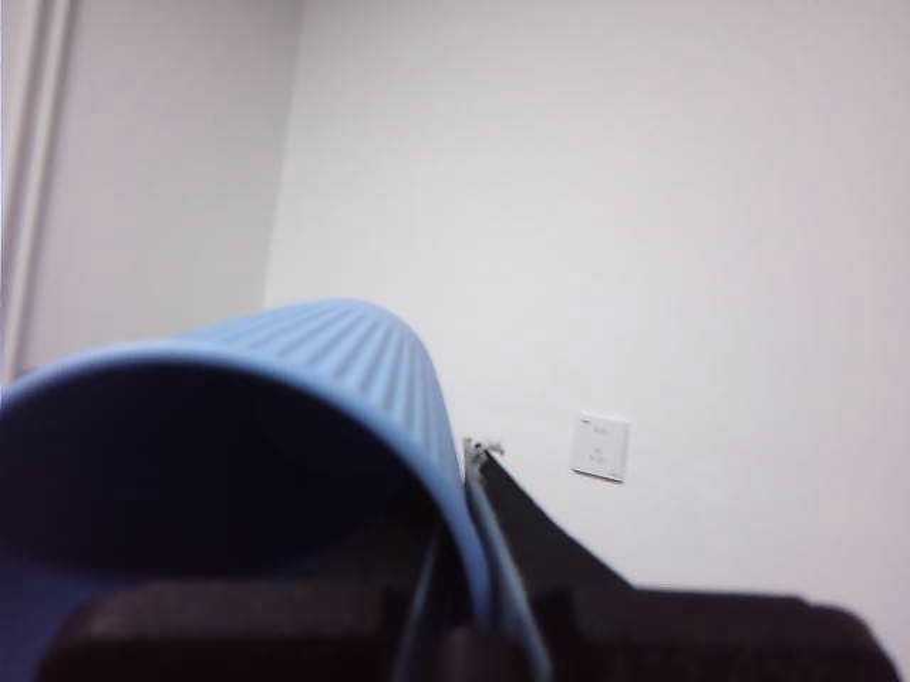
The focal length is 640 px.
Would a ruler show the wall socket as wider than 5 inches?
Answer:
no
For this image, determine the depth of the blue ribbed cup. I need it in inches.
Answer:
3.4
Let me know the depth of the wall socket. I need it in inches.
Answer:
38.1
